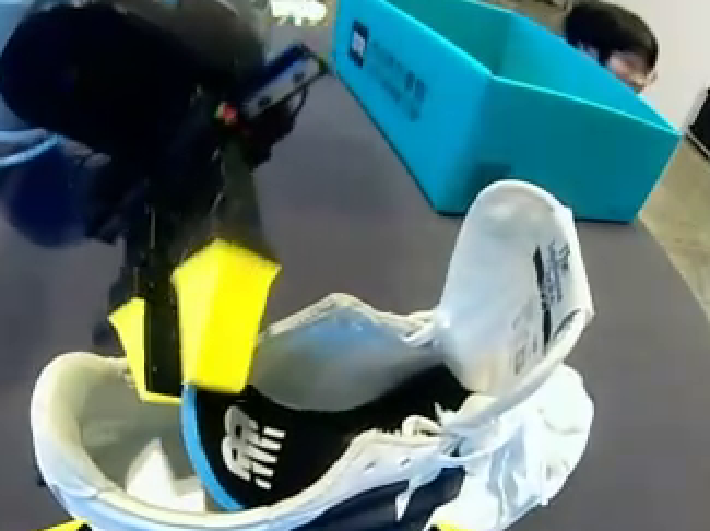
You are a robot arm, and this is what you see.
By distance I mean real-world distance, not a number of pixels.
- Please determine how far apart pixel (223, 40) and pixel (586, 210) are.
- 43.0 centimeters
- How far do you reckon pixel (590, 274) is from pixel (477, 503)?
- 30.6 centimeters
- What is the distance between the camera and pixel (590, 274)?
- 41.8 centimeters
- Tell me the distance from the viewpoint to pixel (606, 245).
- 46.2 centimeters
